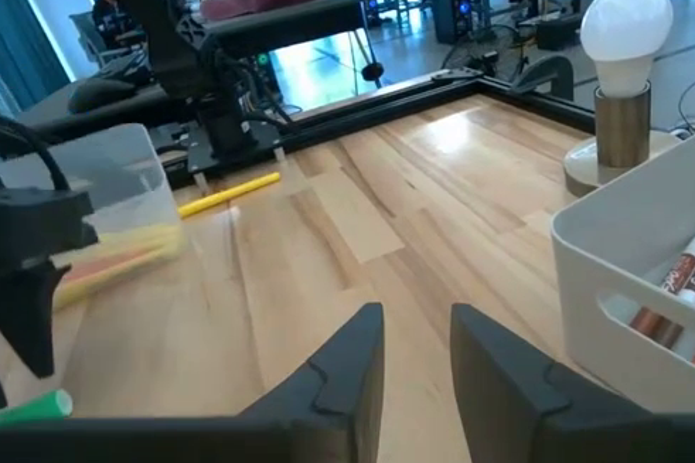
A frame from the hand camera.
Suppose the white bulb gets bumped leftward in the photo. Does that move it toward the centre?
yes
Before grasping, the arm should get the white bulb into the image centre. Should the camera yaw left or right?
right
